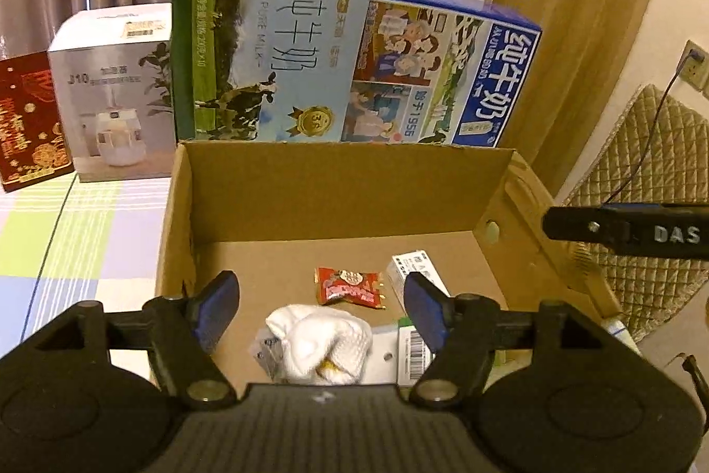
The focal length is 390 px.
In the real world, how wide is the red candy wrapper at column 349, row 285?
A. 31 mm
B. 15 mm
A

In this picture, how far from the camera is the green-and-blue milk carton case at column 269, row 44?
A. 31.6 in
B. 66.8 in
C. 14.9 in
C

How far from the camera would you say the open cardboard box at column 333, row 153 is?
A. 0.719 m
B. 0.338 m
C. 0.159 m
B

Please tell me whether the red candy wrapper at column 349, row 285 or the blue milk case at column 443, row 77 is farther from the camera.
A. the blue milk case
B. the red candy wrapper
A

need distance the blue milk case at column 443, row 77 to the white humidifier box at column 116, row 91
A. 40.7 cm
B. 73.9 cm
A

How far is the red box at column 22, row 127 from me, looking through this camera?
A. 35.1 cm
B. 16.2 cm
A

